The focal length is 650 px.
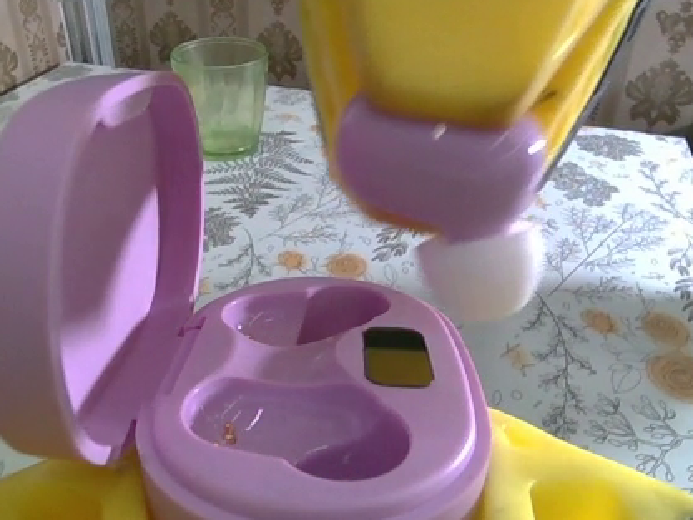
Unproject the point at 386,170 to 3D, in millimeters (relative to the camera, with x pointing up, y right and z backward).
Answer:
(9, 4, -64)

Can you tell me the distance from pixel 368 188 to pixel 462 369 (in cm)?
2.9

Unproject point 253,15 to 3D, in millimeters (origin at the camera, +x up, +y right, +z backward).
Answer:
(288, -110, -740)

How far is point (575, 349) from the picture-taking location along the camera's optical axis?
392 mm

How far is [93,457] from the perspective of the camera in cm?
6.1

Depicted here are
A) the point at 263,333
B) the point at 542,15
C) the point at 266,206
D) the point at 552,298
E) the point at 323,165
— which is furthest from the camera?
the point at 323,165

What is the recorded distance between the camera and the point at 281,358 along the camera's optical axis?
0.084 m

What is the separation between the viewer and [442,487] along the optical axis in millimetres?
63

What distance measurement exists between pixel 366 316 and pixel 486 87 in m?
0.050

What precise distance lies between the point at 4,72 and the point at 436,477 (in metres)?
0.784

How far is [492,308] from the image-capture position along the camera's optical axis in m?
0.071

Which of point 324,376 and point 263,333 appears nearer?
point 324,376

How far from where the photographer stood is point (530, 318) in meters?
0.413

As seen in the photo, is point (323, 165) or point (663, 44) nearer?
point (323, 165)

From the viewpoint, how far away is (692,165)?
594mm

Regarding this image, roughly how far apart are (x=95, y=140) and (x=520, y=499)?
61 millimetres

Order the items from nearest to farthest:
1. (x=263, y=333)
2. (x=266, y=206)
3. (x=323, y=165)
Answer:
1. (x=263, y=333)
2. (x=266, y=206)
3. (x=323, y=165)

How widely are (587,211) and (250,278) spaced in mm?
273

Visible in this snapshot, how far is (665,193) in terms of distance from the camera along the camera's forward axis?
549mm

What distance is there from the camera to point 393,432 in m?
0.071

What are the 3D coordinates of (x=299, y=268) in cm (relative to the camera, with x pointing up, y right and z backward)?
(-0.5, -3.2, -44.6)

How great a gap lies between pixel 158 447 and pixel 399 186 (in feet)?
0.117

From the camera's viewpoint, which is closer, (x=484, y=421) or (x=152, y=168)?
(x=484, y=421)
